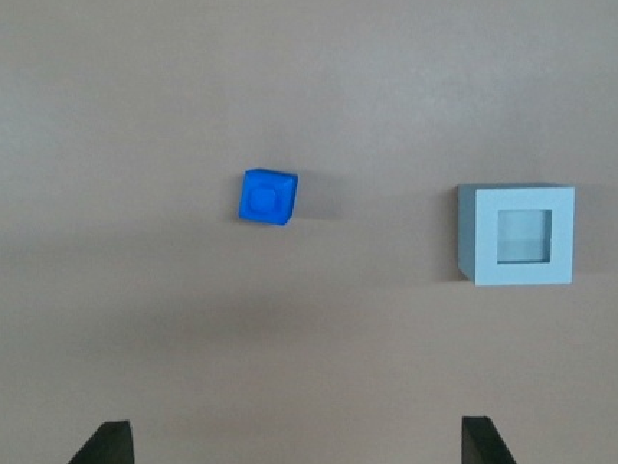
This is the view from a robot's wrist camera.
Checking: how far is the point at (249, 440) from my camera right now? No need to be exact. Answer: Around 0.63 m.
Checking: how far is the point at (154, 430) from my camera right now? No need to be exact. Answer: Around 0.64 m.
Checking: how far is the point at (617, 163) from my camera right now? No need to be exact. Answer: Around 0.56 m.
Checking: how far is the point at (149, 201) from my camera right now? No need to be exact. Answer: Around 0.60 m.
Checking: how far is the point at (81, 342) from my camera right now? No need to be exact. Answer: Around 0.63 m.
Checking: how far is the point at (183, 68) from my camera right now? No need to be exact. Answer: Around 0.58 m.
